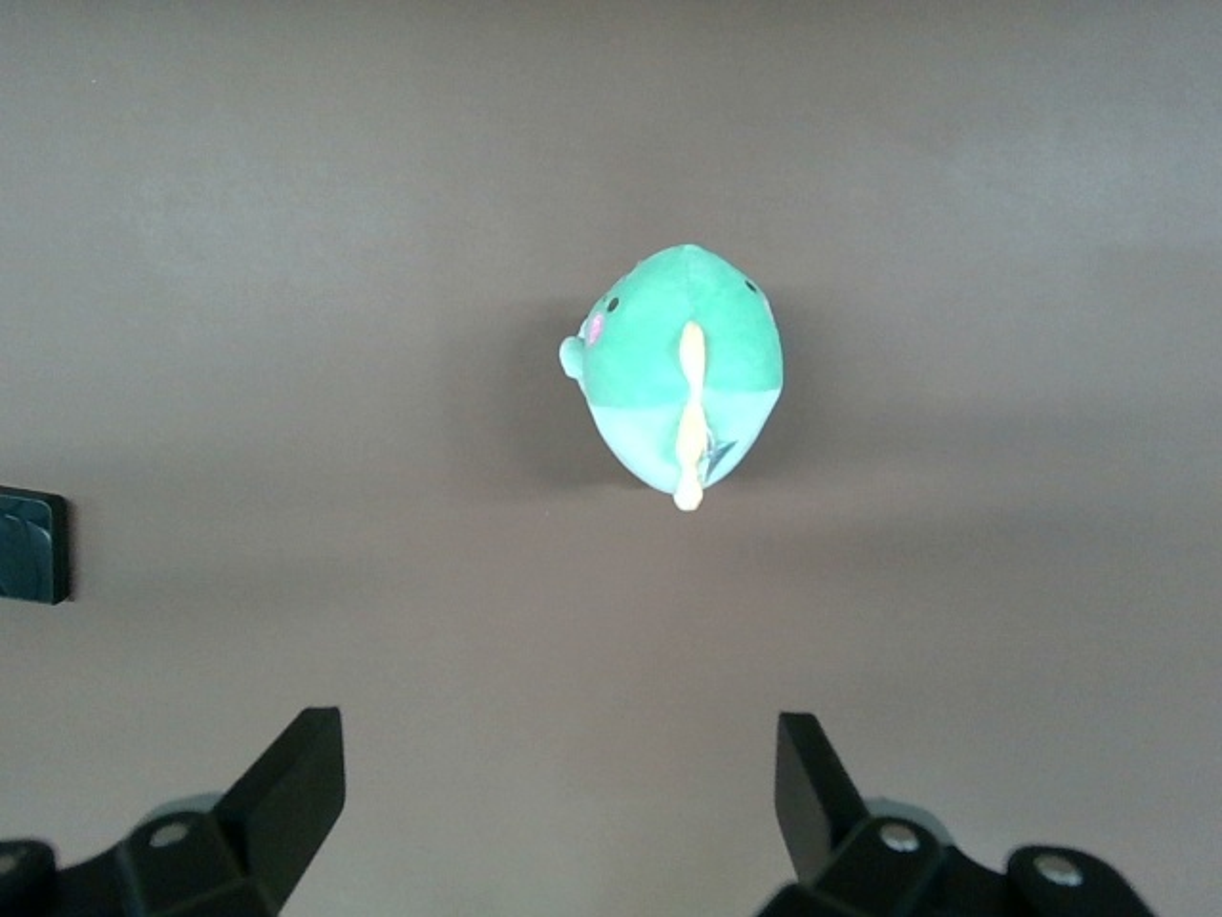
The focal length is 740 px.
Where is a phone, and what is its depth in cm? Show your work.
Location: (33, 545)
Endpoints: (36, 491), (36, 602)
Size in the image = 602 - 491 = 111 px
True size ≈ 8.8 cm
Depth = focal length · true size / size in the image = 740 · 8.8 / 111 = 58.7 cm
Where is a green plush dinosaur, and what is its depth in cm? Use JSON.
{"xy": [682, 365], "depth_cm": 34.5}
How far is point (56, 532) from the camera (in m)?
0.554
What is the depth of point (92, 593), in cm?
57.0
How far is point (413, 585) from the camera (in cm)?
56.4
